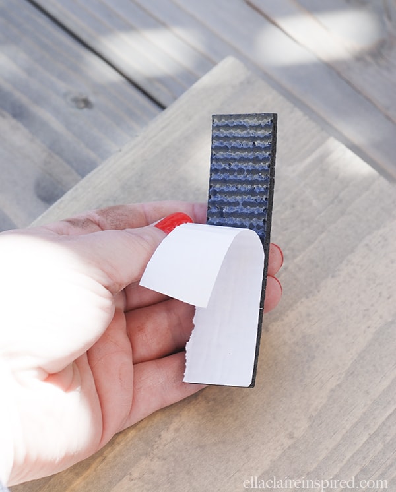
depth at the ridged black surface at (244, 180): 12.9 inches
measured depth of the peeling paper liner: 13.0 inches
sensor-to-point at (292, 183) distance: 14.4 inches
the point at (288, 22)/the point at (231, 160) closer to camera: the point at (231, 160)
the point at (103, 2) depth estimate: 17.6 inches
spatial distance the ridged black surface at (244, 180) to the point at (103, 2): 6.5 inches
est. distance the point at (231, 160) to the peeling paper liner at (214, 297): 2.0 inches
